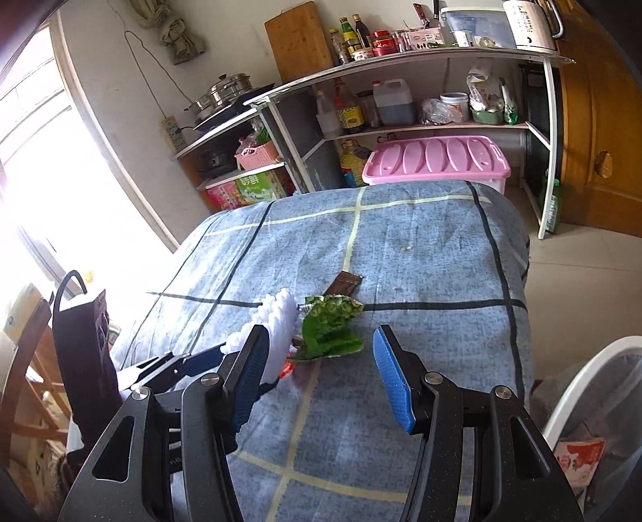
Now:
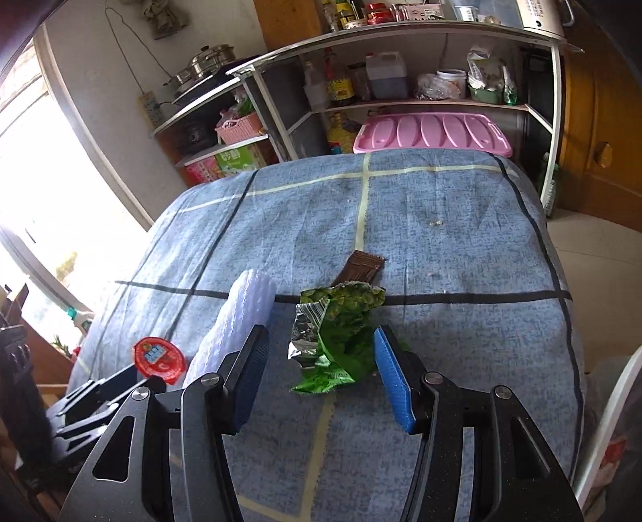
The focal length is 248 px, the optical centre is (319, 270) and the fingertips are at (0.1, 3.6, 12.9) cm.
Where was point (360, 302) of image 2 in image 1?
[338, 308]
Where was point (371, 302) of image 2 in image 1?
[349, 311]
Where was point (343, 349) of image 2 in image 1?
[323, 337]
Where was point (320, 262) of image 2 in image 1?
[316, 280]
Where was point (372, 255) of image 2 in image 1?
[353, 275]
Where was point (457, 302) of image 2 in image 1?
[413, 308]
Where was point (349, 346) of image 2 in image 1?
[328, 339]
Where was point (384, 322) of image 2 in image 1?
[357, 323]
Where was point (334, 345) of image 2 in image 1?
[317, 334]
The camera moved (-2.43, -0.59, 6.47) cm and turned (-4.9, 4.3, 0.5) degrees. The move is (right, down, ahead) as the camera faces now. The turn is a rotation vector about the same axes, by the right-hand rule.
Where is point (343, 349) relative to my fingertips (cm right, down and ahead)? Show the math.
Match in image 1: (323, 337)
Lens distortion: small
With the camera's turn undone = (323, 337) rotated by (4.9, -4.3, -0.5) degrees = (305, 315)
Parallax in x = 305 - 343 = -38 px
Pixels from centre = 305 - 319 = -14 px
Depth = (focal length * move right - pixels from centre * move ahead) / parallax = (248 * (-2.43) - (-14) * 6.47) / (-38) = (-602.64 - (-90.58)) / (-38) = -512.06 / (-38) = 13.5 cm
Right of the camera ~ 1.4 cm
Down from the camera ~ 4.5 cm
Offset = (right, down, depth) - fingertips = (1.4, 4.5, 13.5) - (0.1, 3.6, 12.9) = (1.3, 0.9, 0.6) cm
Between the fingers? yes
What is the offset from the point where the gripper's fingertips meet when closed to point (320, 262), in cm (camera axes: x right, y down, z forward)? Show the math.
Match in image 1: (316, 280)
Lens distortion: small
With the camera's turn undone = (316, 280) rotated by (4.9, -4.3, -0.5) degrees = (297, 259)
Parallax in x = 297 - 320 = -23 px
Pixels from centre = 297 - 319 = -22 px
Depth = (focal length * move right - pixels from centre * move ahead) / parallax = (248 * (-2.43) - (-22) * 6.47) / (-23) = (-602.64 - (-142.34)) / (-23) = -460.3 / (-23) = 20.0 cm
Right of the camera = (x - centre x) * depth / focal length = (320 - 319) * 20.0 / 248 = 0.1 cm
Down from the camera = (y - centre y) * depth / focal length = (262 - 270) * 20.0 / 248 = -0.6 cm
Offset = (right, down, depth) - fingertips = (0.1, -0.6, 20.0) - (0.1, 3.6, 12.9) = (0.0, -4.2, 7.1) cm
Between the fingers? no
